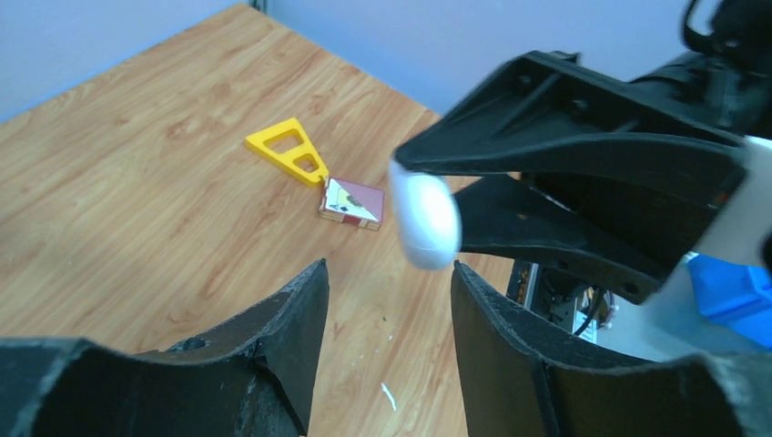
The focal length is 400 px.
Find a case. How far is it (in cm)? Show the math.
Pixel: (426, 221)
Opposite edges: (417, 173), (438, 268)
Apparent span = √((438 − 417)² + (268 − 173)²) = 97 px
Actual span ≈ 4.0 cm
Distance from the camera = focal length × actual span ÷ apparent span = 400 × 4.0 ÷ 97 = 16.5 cm
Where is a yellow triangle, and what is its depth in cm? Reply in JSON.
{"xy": [287, 150], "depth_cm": 62.3}
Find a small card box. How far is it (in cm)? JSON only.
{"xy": [353, 202], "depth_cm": 58.7}
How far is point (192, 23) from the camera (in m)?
0.715
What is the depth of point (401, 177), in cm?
16.7
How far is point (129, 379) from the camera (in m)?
0.040
